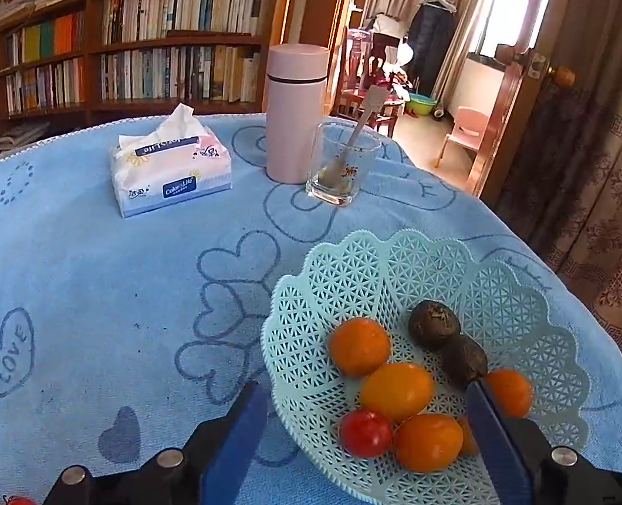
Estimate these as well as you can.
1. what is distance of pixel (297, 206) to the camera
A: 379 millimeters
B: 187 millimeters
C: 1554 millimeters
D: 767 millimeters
A
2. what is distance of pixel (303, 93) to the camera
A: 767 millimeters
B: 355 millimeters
B
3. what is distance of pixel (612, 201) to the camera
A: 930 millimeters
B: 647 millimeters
B
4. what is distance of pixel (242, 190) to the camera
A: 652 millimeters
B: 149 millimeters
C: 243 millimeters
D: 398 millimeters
D
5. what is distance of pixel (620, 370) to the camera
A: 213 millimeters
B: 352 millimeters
A
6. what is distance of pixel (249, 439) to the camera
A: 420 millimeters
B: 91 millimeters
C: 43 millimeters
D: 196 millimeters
B
